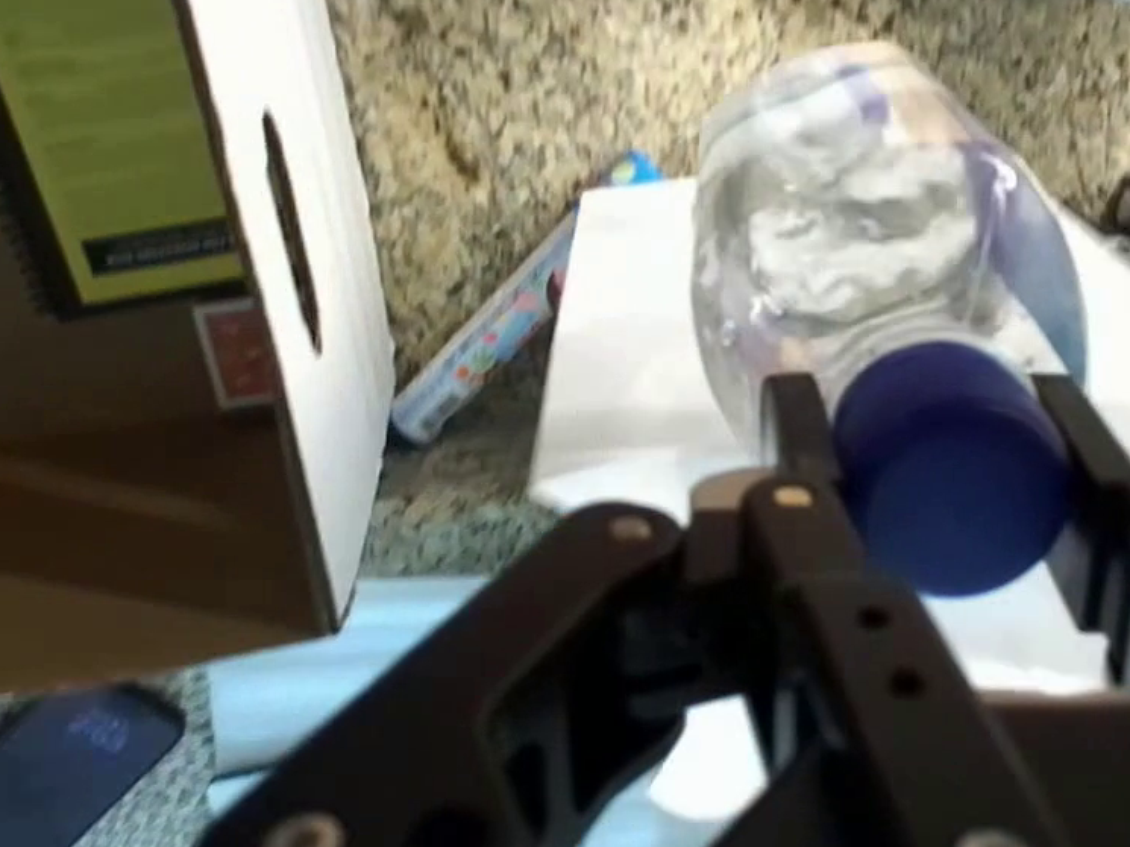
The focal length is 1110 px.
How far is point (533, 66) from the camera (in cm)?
64.8
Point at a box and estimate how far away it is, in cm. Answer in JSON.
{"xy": [38, 528], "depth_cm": 58.5}
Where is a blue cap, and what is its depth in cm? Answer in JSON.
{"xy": [948, 442], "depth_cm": 14.3}
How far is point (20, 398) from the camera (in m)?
0.654
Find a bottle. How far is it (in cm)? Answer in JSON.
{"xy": [882, 275], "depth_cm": 18.8}
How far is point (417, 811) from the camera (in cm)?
8.2
